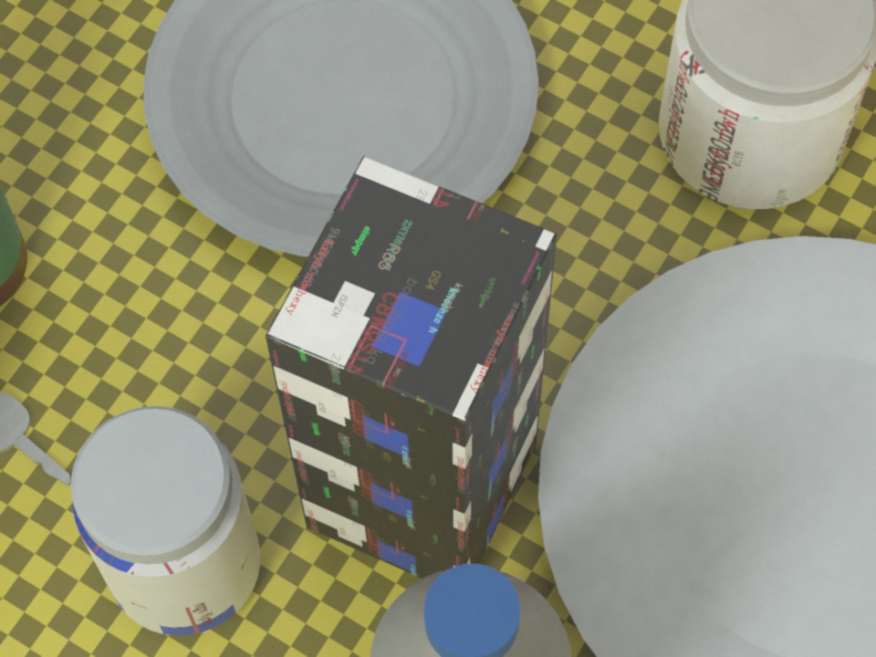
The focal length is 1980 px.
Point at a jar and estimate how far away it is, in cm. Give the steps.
Location: (166, 519)
Edge pixels: (89, 551), (243, 490)
Span in the image = √((243 − 89)² + (551 − 490)²) = 166 px
True span ≈ 6.3 cm
Depth = focal length × true span ÷ span in the image = 1980 × 6.3 ÷ 166 = 75.1 cm
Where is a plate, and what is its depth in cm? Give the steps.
Location: (332, 99)
Edge pixels: (148, 128), (530, 128)
Span in the image = 530 − 148 = 382 px
True span ≈ 17.7 cm
Depth = focal length × true span ÷ span in the image = 1980 × 17.7 ÷ 382 = 91.7 cm
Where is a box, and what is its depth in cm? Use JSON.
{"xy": [413, 369], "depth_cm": 66.3}
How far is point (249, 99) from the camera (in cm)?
93.7
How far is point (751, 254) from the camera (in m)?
0.89
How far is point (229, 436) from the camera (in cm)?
87.0
